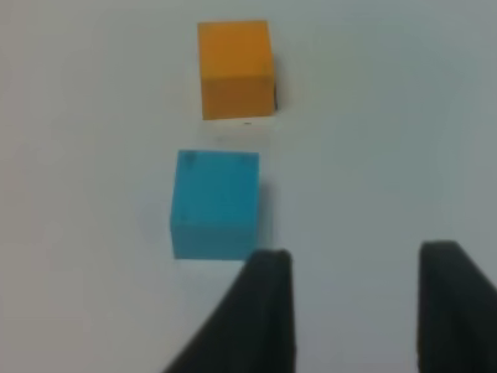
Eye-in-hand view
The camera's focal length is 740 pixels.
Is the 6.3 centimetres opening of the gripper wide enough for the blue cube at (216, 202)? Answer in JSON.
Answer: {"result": true}
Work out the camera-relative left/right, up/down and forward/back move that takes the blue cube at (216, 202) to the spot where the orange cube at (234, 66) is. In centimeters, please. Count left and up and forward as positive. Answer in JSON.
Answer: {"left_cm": -0.3, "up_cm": 6.7, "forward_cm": 4.8}
